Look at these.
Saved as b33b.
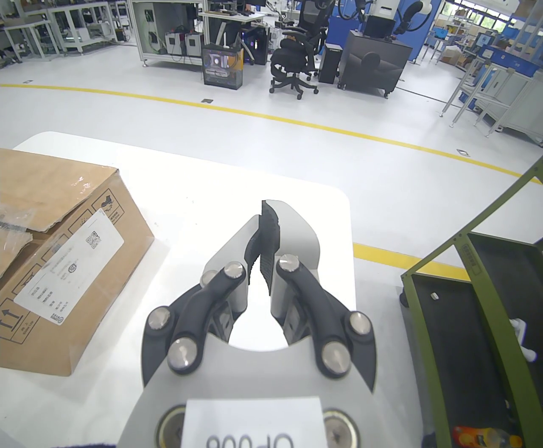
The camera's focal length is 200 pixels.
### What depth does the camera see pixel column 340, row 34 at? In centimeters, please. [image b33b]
Somewhere near 326.3 centimeters.

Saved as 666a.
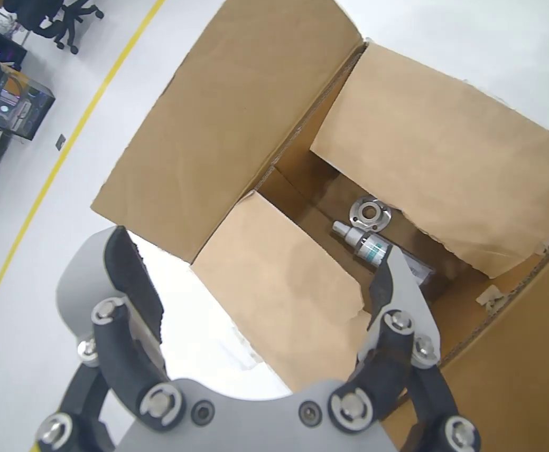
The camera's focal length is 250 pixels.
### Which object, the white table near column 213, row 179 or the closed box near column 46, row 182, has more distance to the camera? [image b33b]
The white table is the more distant one.

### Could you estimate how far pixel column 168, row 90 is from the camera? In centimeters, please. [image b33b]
Around 240.8 centimeters.

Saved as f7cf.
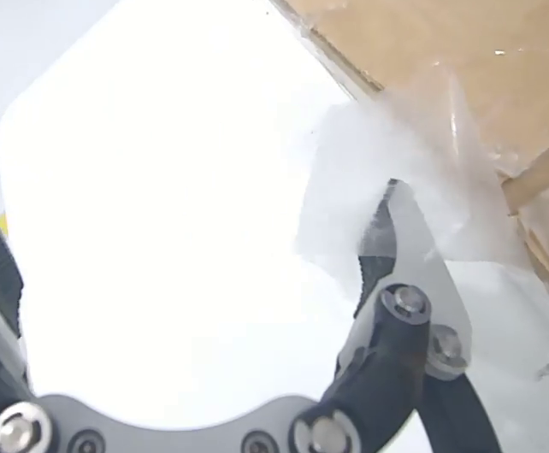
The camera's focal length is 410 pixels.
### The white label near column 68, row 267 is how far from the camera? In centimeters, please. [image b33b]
Close to 23.2 centimeters.

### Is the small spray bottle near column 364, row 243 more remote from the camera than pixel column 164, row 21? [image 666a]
no

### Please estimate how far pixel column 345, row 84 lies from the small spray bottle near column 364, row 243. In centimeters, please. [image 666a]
About 19.5 centimeters.

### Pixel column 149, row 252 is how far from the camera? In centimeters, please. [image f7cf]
Around 37.4 centimeters.

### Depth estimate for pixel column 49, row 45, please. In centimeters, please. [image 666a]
Roughly 226.6 centimeters from the viewpoint.

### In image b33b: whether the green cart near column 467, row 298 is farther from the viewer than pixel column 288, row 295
yes

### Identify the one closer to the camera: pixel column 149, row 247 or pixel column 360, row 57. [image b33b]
Pixel column 149, row 247 is closer to the camera.

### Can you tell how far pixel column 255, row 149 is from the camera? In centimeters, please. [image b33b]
175.4 centimeters, roughly.

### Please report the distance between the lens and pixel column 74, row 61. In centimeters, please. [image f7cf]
Somewhere near 43.5 centimeters.

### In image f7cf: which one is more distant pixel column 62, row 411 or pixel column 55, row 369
My answer is pixel column 55, row 369.

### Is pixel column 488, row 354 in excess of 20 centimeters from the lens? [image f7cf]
yes

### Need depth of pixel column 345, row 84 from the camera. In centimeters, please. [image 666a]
Roughly 27.5 centimeters.

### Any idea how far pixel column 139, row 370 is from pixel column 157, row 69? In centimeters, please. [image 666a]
My estimate is 198.6 centimeters.

